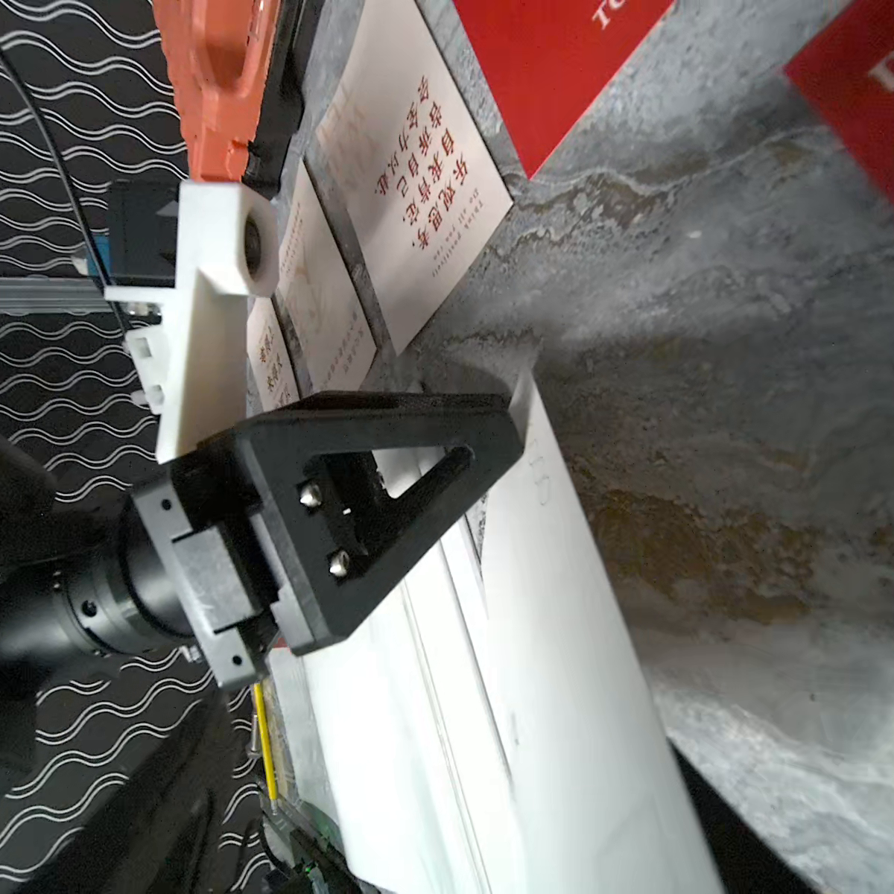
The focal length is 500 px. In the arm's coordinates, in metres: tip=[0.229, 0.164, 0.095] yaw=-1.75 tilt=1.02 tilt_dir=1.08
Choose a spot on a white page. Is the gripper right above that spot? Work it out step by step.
White page: at (406, 153)
Spot straight below the gripper: (682, 594)
Offset right in the image ≈ -0.142 m
Offset up in the image ≈ 0.142 m
Image right, in the arm's axes = (cos(yaw), sin(yaw)) = (cos(-1.75), sin(-1.75)) = (-0.178, -0.984)
Image up, in the arm's axes = (-sin(yaw), cos(yaw)) = (0.984, -0.178)
Move = offset right × image right + offset up × image up = -0.142 × (-0.178, -0.984) + 0.142 × (0.984, -0.178) = (0.165, 0.114) m
New position = tip + move = (0.229, 0.164) + (0.165, 0.114) = (0.394, 0.278) m
Distance to move = √(0.165² + 0.114²) = 0.201 m
Lined up (within 0.02 m)? 0.201 ≥ 0.02, so no
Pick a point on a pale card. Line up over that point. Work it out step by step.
Pale card: at (267, 352)
Spot straight below the gripper: (682, 594)
Offset right in the image ≈ -0.378 m
Offset up in the image ≈ 0.049 m
Image right, in the arm's axes = (cos(yaw), sin(yaw)) = (cos(-1.75), sin(-1.75)) = (-0.178, -0.984)
Image up, in the arm's axes = (-sin(yaw), cos(yaw)) = (0.984, -0.178)
Move = offset right × image right + offset up × image up = -0.378 × (-0.178, -0.984) + 0.049 × (0.984, -0.178) = (0.115, 0.363) m
New position = tip + move = (0.229, 0.164) + (0.115, 0.363) = (0.344, 0.527) m
Distance to move = √(0.115² + 0.363²) = 0.381 m
Lined up before the move (within 0.02 m)? 0.381 ≥ 0.02, so no
